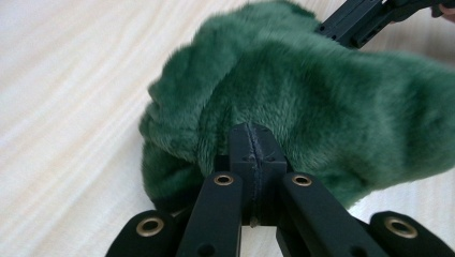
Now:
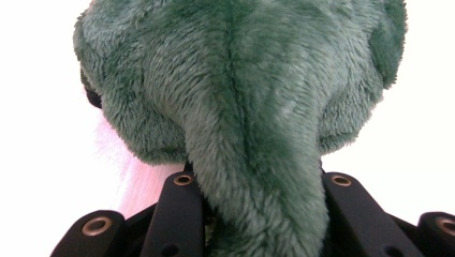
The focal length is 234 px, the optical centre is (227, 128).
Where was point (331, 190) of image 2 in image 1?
on the gripper
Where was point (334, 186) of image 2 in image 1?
on the gripper
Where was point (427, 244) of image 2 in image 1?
on the gripper
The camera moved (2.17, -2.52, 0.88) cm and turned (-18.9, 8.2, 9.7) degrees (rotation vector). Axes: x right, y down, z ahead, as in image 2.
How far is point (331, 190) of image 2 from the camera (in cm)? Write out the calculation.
Same point in image 1: it moves with the camera, so can't triangulate
Depth ≈ 7.2 cm
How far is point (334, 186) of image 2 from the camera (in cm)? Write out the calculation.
Same point in image 1: it moves with the camera, so can't triangulate
Depth ≈ 7.3 cm
